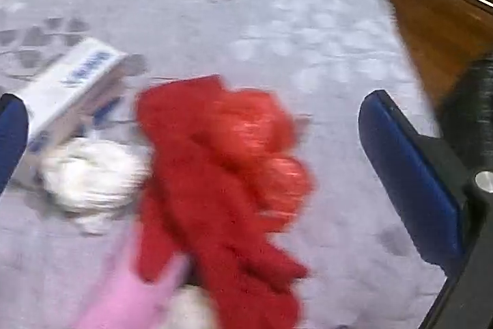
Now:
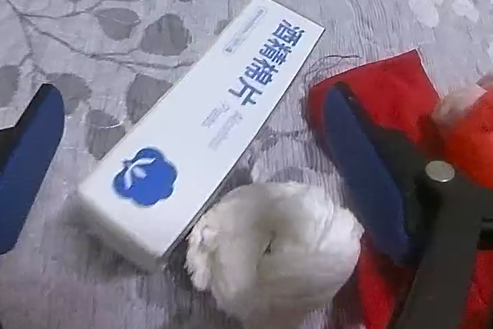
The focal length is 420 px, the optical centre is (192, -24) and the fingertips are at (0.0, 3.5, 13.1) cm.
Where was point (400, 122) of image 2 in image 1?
[192, 118]
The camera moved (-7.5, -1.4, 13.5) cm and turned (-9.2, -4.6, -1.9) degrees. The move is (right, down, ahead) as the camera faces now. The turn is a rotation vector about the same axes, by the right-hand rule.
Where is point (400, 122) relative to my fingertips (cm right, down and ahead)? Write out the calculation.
Same point in image 1: (192, 118)
Lens distortion: too large to triangulate
Estimated depth ≈ 17.2 cm
Right of the camera ≈ 9.8 cm
Down from the camera ≈ 6.9 cm
Offset = (right, down, depth) - fingertips = (9.8, 6.9, 17.2) - (0.0, 3.5, 13.1) = (9.8, 3.4, 4.1) cm
Is that point where the fingertips would close? no
